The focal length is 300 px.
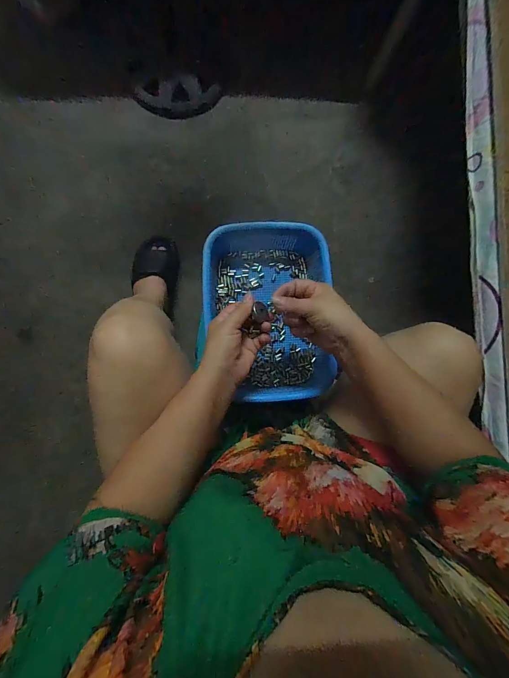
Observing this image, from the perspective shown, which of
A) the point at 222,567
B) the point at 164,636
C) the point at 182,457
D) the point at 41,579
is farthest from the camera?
the point at 182,457

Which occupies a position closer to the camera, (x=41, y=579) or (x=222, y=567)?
(x=222, y=567)

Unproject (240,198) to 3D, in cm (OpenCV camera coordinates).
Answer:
(-4.2, -42.2, 92.6)

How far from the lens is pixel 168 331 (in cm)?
44.4

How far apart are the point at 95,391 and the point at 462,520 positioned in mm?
404

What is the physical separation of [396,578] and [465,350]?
31.6 centimetres

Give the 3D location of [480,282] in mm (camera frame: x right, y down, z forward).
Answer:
(361, -90, 492)

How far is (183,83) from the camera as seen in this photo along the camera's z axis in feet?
2.842

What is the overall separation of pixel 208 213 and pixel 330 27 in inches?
21.05

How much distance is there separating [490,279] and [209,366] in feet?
1.490

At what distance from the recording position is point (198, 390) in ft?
1.213

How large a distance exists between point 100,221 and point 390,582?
0.966 m

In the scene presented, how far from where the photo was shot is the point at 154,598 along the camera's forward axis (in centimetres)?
19.7

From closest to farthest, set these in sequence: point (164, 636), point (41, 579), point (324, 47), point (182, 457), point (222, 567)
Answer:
point (164, 636)
point (222, 567)
point (41, 579)
point (182, 457)
point (324, 47)

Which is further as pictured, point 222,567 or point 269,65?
point 269,65

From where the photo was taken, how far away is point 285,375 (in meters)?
0.544

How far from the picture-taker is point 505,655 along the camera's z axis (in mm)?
164

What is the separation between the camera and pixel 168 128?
0.894 m

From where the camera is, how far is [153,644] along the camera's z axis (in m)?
0.169

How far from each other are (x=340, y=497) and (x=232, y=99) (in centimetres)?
104.4

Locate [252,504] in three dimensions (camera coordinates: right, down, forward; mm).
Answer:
(-2, 163, 293)

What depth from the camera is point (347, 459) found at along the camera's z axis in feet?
1.412

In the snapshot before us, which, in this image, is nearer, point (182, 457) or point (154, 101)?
point (182, 457)
